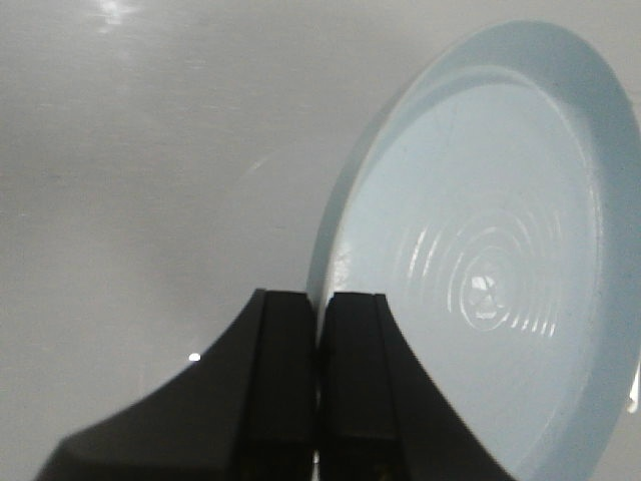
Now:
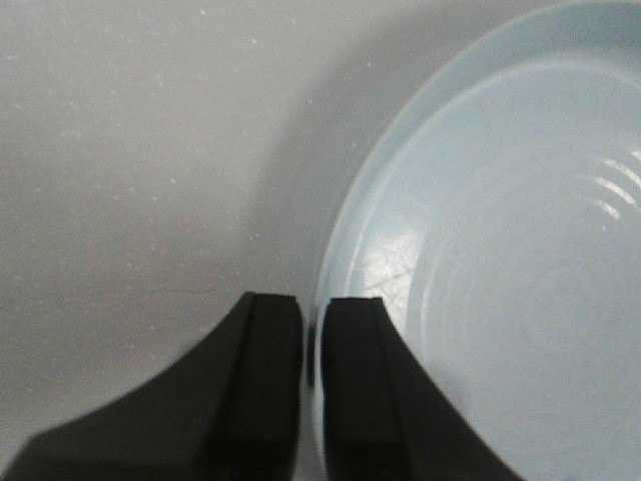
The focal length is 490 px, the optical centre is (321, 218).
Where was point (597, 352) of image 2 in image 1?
[631, 427]
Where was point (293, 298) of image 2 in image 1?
on the gripper
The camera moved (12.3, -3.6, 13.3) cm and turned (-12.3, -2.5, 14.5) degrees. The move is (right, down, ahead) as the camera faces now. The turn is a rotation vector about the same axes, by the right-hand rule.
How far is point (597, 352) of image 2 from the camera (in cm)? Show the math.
In image 1: (631, 427)
Lens distortion: small
With the camera's turn undone = (631, 427) rotated by (12.3, 2.5, -14.5) degrees = (675, 234)
Parallax in y = 234 - 352 = -118 px
Pixels from centre = 234 - 218 = 16 px
Depth = (focal length * move down - pixels from centre * move ahead) / parallax = (490 * (-3.6) - 16 * 13.3) / (-118) = (-1764 - 212.8) / (-118) = -1976.8 / (-118) = 16.8 cm
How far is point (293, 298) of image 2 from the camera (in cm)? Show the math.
In image 1: it moves with the camera, so can't triangulate
Estimated depth ~ 11.1 cm
